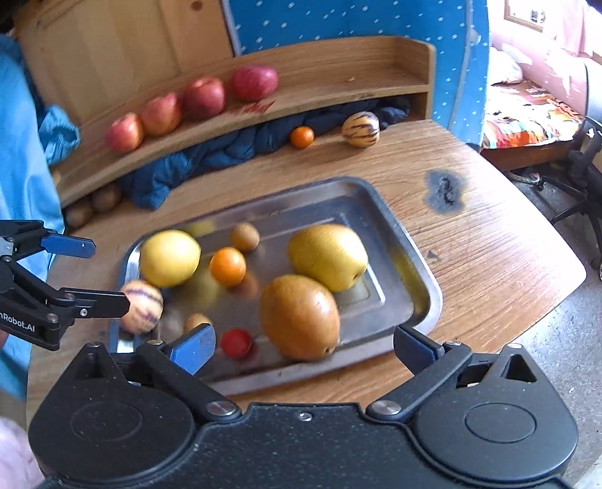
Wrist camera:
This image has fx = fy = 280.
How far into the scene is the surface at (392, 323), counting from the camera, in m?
Close to 0.207 metres.
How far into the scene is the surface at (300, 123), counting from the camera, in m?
Close to 0.378 metres.
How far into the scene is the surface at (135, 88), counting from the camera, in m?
Close to 0.344 metres.
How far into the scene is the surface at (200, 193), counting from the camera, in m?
Close to 0.356 metres.
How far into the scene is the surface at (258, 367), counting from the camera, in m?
Close to 0.200 metres.
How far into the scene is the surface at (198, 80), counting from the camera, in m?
Close to 0.333 metres.
